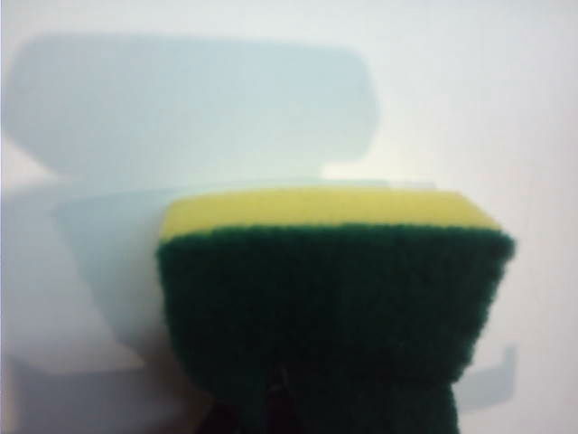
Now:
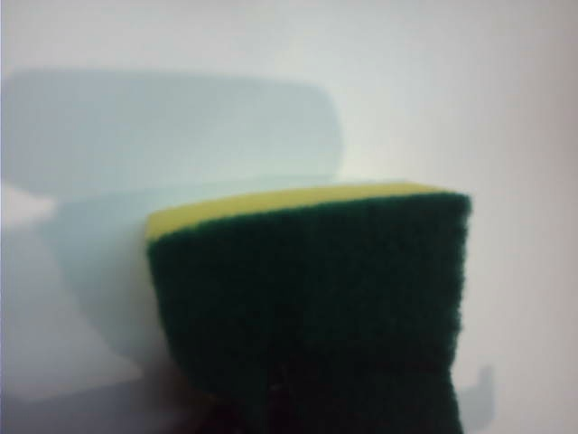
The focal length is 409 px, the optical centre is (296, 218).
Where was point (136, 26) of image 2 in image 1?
out of view
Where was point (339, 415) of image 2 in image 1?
moved
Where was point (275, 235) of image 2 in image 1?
moved
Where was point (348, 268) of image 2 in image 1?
moved
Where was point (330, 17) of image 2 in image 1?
out of view
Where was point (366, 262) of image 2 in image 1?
moved
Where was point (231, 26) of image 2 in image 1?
out of view
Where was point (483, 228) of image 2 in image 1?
out of view
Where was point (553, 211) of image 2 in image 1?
out of view
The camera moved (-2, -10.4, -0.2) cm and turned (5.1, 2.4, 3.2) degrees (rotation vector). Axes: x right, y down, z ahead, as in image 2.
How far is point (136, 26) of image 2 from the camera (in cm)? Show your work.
Same point in image 1: out of view, so can't triangulate
Depth ≈ 9.1 cm
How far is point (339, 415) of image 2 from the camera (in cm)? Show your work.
Same point in image 1: it moved, so can't triangulate
Depth ≈ 8.2 cm
